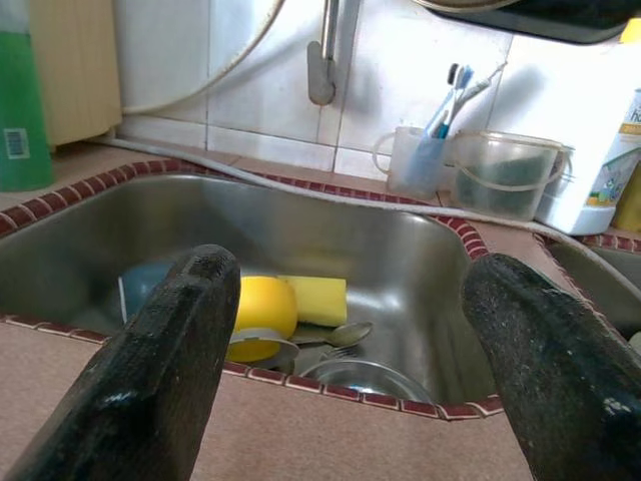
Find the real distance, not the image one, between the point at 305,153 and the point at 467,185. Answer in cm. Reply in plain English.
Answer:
The distance of the point at 305,153 from the point at 467,185 is about 23.0 cm.
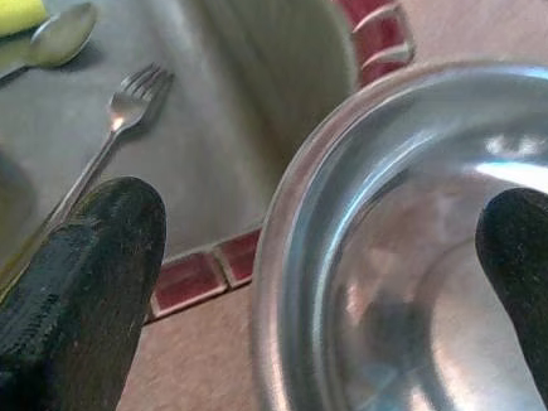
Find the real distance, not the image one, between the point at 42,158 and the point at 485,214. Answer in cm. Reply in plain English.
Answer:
The distance of the point at 42,158 from the point at 485,214 is about 28.1 cm.
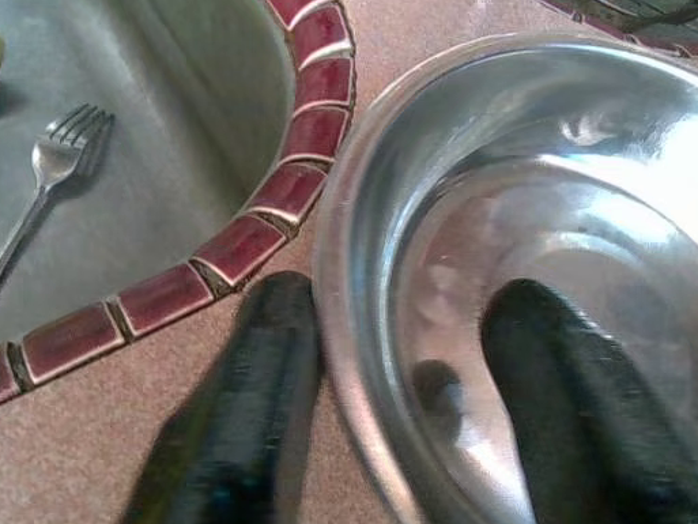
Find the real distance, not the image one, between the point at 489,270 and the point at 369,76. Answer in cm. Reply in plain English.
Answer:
The distance of the point at 489,270 from the point at 369,76 is about 6.7 cm.
